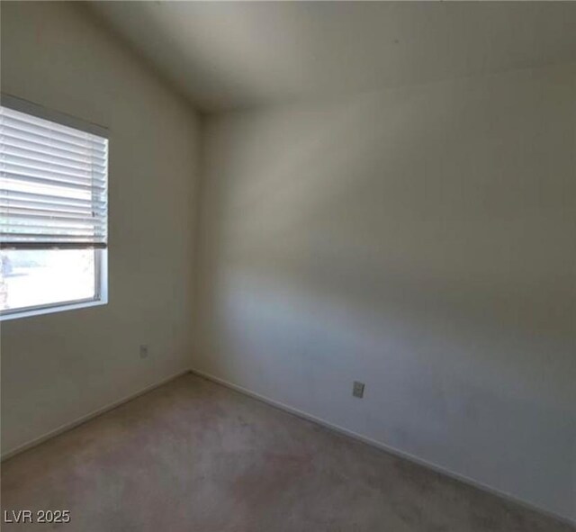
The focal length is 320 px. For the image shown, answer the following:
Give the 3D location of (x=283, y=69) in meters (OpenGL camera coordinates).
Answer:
(-0.03, 1.29, -2.12)

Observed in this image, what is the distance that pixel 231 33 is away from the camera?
6.24 feet

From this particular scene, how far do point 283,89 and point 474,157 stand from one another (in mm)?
1368

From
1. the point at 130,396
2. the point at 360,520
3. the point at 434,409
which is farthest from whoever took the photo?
the point at 130,396

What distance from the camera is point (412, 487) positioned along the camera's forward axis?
189cm

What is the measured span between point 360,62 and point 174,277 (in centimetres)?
217

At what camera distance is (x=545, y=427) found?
69.0 inches

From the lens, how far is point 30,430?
77.4 inches

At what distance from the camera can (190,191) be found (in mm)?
2908

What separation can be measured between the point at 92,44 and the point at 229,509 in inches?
112

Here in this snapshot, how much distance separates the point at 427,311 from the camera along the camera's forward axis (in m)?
2.03

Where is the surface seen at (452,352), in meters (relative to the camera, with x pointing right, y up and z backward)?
(1.01, -0.53, -1.97)

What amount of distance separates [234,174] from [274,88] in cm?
76

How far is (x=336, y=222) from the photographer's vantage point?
231 cm

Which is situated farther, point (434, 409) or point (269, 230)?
point (269, 230)

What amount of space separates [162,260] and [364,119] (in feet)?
6.30

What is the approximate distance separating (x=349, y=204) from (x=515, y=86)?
3.60 ft

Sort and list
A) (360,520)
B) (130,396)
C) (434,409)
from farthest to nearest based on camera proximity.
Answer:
(130,396) → (434,409) → (360,520)

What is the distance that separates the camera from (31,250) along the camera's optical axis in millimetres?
1948

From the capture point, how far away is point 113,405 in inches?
96.4

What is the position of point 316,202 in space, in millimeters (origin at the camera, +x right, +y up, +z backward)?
(210, 467, -2383)

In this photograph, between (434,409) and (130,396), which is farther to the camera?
(130,396)

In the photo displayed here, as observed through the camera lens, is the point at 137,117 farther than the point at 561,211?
Yes
